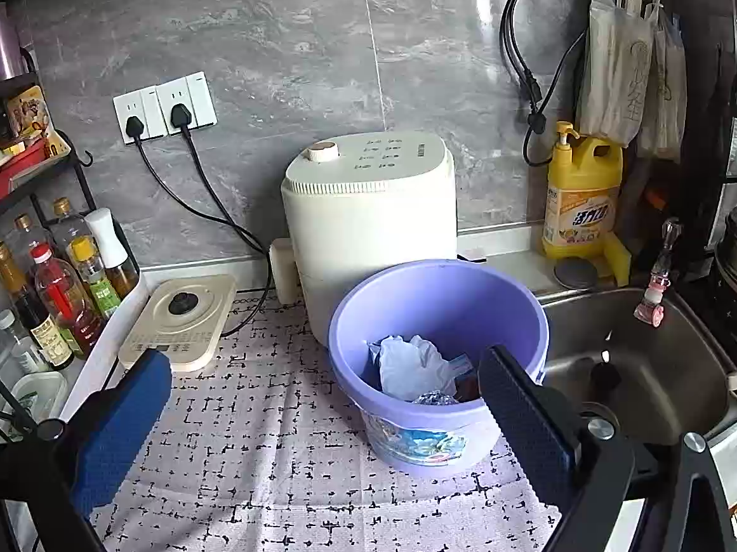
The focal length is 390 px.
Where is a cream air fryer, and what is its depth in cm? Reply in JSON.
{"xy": [371, 204], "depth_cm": 39.2}
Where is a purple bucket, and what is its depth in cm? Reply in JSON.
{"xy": [466, 307], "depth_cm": 39.6}
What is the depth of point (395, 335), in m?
0.425
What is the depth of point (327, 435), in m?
0.414
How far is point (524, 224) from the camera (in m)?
0.645
